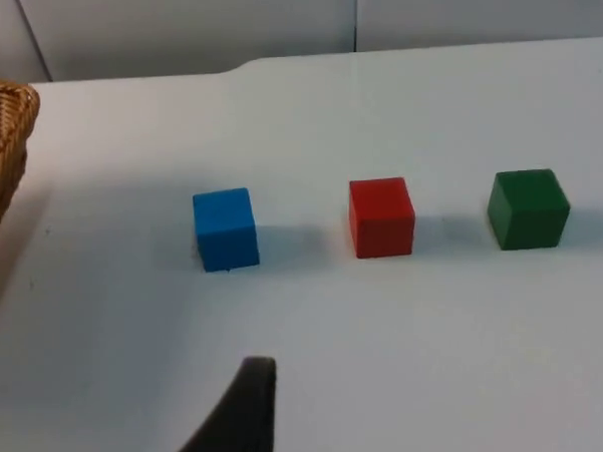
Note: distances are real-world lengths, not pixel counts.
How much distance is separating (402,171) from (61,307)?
0.34 meters

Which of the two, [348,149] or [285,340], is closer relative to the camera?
[285,340]

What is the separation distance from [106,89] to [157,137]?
12.1 centimetres

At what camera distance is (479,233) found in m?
0.56

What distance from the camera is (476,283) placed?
518 millimetres

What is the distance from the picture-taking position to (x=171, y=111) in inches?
27.90

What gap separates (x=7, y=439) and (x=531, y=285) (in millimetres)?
421

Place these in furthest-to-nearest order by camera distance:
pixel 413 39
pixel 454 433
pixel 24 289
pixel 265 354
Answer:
pixel 413 39
pixel 24 289
pixel 265 354
pixel 454 433

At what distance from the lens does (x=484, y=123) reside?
26.48 inches

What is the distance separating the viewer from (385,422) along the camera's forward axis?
0.43 metres

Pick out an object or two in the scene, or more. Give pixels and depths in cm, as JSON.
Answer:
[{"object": "red cube", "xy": [382, 217], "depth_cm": 50.8}, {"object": "blue cube", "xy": [225, 230], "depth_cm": 50.4}, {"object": "green cube", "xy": [527, 209], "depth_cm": 50.1}]

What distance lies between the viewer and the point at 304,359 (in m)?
0.47

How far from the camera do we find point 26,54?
32.59 inches

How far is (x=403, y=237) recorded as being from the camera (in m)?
0.53

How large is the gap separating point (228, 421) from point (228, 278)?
1.468 ft

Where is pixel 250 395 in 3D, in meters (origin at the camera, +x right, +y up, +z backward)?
(-0.008, -0.027, -0.097)

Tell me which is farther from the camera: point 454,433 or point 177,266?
point 177,266

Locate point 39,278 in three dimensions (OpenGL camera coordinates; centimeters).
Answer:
(-23.0, -4.6, -53.9)
